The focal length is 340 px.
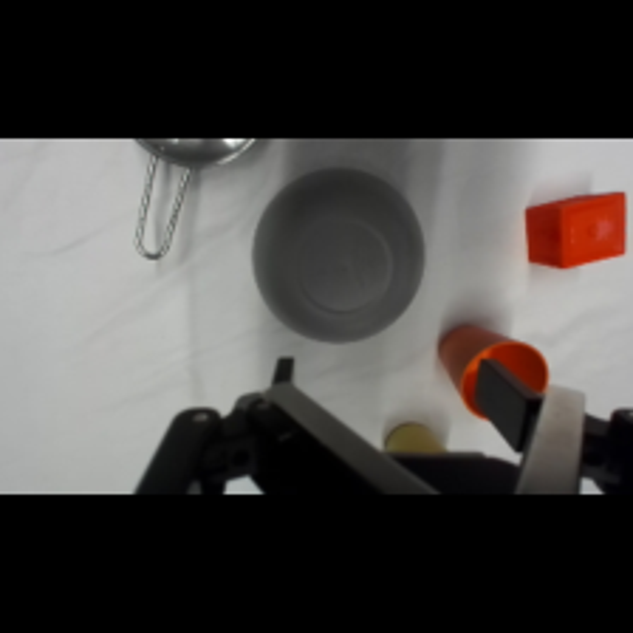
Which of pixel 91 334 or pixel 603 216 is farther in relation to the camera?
pixel 91 334

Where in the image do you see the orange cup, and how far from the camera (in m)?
(462, 354), 0.334 m

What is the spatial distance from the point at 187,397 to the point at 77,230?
20.6 centimetres

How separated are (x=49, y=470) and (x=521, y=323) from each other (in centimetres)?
57.8

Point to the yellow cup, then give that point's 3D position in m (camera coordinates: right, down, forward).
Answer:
(413, 436), at (0.110, 0.132, 0.389)

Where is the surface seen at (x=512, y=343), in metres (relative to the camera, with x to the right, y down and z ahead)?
(0.177, 0.020, 0.309)

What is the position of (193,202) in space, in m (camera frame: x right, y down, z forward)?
(-0.123, -0.118, 0.339)

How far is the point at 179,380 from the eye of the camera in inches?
15.19

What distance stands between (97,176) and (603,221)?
0.473 meters

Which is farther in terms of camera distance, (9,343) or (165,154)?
(9,343)

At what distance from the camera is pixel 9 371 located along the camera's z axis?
0.375m

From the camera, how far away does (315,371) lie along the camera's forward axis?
0.390 meters

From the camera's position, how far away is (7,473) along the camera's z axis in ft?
1.332

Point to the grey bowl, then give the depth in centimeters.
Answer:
(340, 255), 30.1 centimeters

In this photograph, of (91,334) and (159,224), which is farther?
(91,334)

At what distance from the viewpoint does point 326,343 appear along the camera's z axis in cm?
38.2

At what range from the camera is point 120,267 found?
352 mm

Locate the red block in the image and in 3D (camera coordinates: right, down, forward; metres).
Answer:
(575, 230), at (0.233, -0.082, 0.309)

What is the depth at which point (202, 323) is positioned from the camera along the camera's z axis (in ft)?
1.216

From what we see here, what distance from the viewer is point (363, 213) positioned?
0.976ft

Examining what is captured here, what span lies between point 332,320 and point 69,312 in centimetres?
27.9
